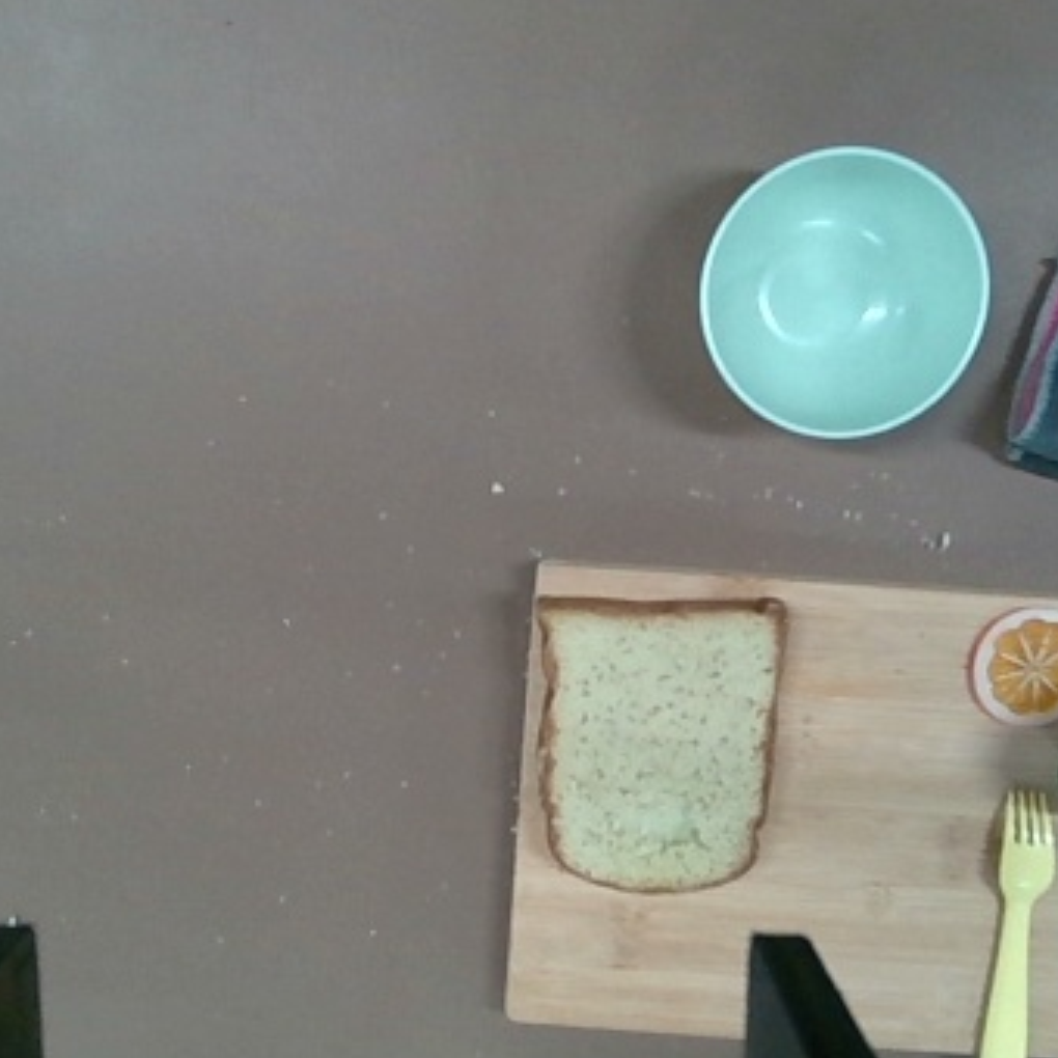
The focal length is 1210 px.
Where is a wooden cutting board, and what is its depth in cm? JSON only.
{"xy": [894, 770], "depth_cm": 57.8}
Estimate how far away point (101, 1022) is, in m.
0.634
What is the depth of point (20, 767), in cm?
61.1
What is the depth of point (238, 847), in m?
0.613
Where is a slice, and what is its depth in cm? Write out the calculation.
Pixel: (658, 689)
Endpoints: (539, 745), (773, 745)
Size in pixels = 773 − 539 = 234 px
Actual size ≈ 10.8 cm
Depth = focal length × actual size ÷ size in pixels = 1210 × 10.8 ÷ 234 = 55.8 cm
